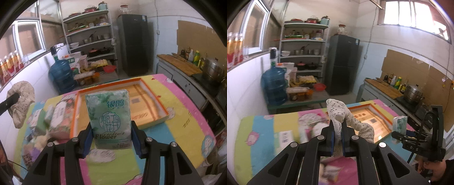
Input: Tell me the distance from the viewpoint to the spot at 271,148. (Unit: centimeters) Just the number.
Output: 20.4
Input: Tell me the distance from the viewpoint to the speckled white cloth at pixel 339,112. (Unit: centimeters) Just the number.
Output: 12.3
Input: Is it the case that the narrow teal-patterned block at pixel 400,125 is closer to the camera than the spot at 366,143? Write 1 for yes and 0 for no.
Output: 0
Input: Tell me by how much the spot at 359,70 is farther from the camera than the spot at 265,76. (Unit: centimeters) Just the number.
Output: 156.3
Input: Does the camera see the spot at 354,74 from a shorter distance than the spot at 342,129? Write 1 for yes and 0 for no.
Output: 0
